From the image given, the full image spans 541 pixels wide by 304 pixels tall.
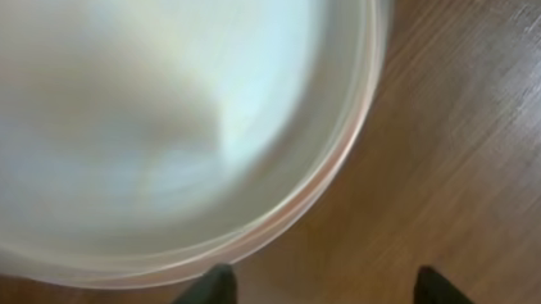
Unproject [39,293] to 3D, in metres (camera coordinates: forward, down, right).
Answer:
(0.203, 0.063, -0.103)

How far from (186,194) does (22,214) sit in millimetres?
69

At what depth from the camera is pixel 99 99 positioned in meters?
0.164

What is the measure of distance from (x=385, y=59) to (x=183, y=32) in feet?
0.242

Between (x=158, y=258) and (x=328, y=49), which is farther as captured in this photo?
(x=158, y=258)

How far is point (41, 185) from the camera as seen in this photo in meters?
0.178

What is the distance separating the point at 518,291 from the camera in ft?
0.597

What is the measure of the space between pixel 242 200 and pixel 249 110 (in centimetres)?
3.8

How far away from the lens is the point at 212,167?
0.169 meters

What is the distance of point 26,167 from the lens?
17.6cm

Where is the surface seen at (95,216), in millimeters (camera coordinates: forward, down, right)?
(181, 26, -71)

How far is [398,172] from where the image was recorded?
16.6 centimetres

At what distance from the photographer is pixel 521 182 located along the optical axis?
0.165 metres

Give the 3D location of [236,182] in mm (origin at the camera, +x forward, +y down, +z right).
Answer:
(170, 12, -13)

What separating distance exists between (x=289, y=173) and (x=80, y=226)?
0.090 metres

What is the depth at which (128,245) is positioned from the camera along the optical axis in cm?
18.4

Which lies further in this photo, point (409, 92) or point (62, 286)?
point (62, 286)

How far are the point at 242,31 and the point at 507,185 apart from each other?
12.5cm

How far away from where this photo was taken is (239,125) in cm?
16.1

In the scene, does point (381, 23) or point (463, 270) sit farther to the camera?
point (463, 270)

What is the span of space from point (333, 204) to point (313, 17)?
0.076 m
